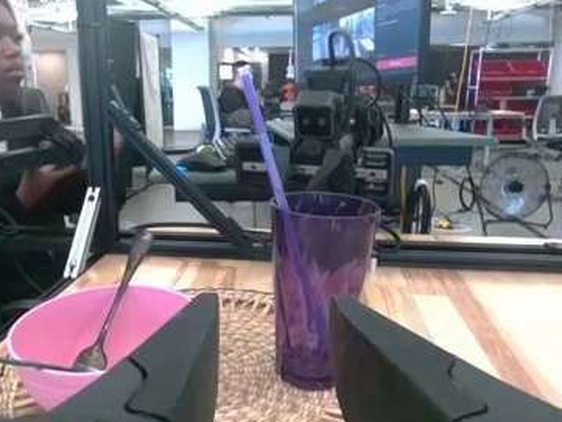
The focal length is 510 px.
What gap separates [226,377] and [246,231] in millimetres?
392

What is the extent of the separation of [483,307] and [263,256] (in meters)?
0.310

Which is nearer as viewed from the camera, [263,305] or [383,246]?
[263,305]

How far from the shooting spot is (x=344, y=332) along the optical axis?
9.3cm

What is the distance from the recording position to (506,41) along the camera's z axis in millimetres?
5780

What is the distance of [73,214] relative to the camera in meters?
0.854

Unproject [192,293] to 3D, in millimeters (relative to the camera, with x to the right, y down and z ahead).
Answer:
(-114, 105, 627)

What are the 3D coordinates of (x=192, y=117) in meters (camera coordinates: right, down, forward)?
(-0.960, -0.991, 5.326)

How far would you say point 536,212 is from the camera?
5.180 metres

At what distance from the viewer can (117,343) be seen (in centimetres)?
42.9

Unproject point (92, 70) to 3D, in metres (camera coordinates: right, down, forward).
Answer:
(-0.293, -0.217, 0.757)

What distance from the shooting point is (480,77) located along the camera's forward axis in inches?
219.97

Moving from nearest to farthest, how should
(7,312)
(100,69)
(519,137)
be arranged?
(7,312), (100,69), (519,137)

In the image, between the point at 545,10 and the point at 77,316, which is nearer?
the point at 77,316

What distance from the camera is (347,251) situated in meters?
0.397

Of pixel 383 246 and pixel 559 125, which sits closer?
pixel 383 246

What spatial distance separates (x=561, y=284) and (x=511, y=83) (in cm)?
552.9

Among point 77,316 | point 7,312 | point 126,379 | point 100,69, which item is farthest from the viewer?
point 100,69

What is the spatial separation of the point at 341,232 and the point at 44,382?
236mm

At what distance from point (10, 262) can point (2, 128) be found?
24.8cm

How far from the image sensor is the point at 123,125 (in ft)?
2.511

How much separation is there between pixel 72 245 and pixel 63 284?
0.306 ft

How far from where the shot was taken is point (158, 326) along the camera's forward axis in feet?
1.436
